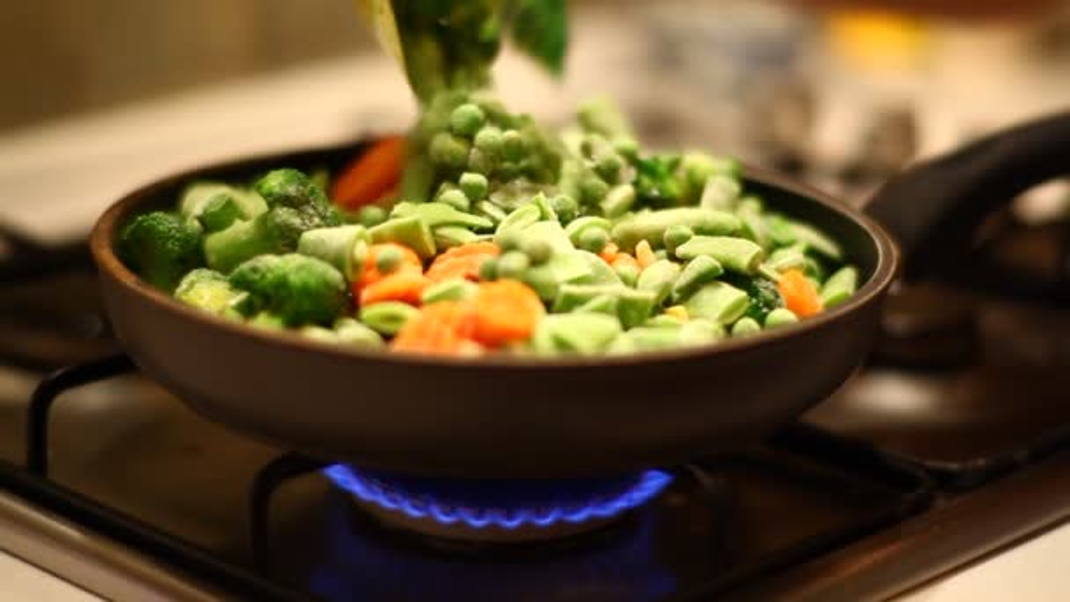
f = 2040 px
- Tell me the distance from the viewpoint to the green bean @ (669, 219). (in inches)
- 25.9 inches or so.
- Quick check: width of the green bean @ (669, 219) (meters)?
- 0.012 meters, roughly.
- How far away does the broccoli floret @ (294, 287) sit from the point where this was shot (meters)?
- Around 0.590 meters.
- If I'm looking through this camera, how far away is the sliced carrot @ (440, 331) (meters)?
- Roughly 0.574 meters from the viewpoint.
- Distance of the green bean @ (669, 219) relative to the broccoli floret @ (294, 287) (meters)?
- Close to 0.133 meters.
